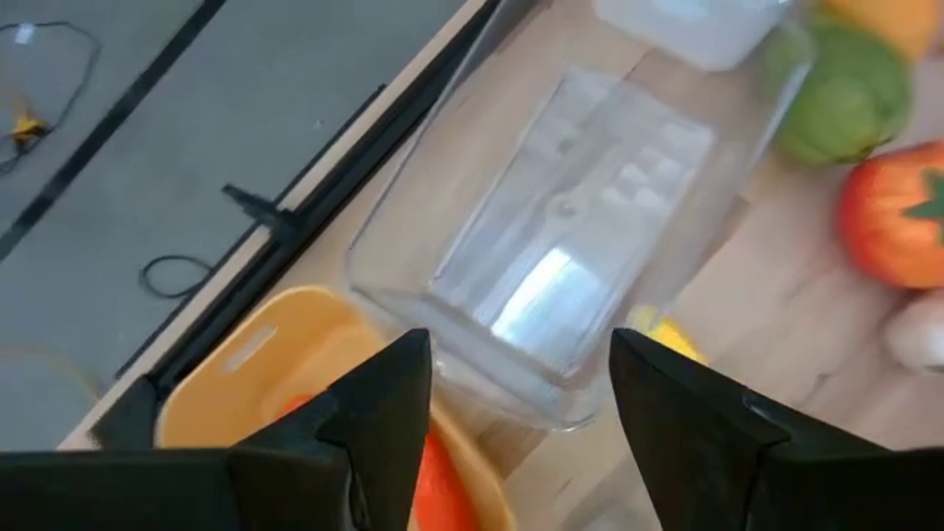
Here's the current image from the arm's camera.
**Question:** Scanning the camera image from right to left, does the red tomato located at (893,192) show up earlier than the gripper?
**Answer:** yes

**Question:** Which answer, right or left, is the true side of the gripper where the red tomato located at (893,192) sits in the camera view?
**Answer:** right

